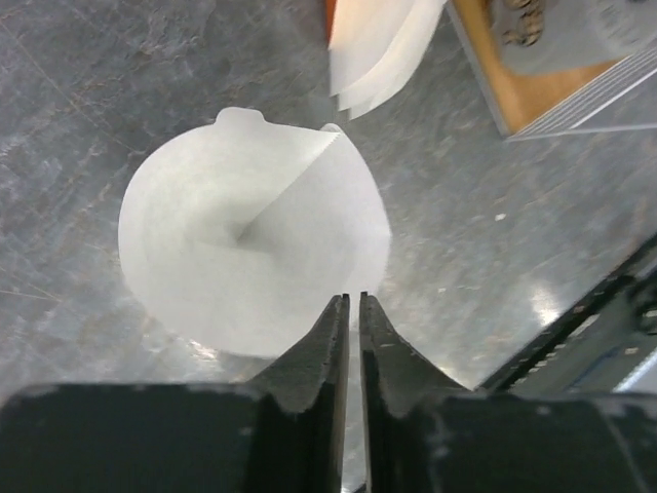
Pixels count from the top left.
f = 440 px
Query: How far off is the surface at x=510, y=44 from whoever took this picture (millimeters)?
Result: ~381 millimetres
Query: How far off is the surface at x=342, y=215 from whoever took this picture (millimeters)?
Result: ~214 millimetres
Query: How far off is the surface at x=616, y=440 from whoever took this picture (millimeters)?
Result: ~29 millimetres
Query: How far off is the surface at x=265, y=321 from whoever took this picture (millimeters)?
Result: ~212 millimetres
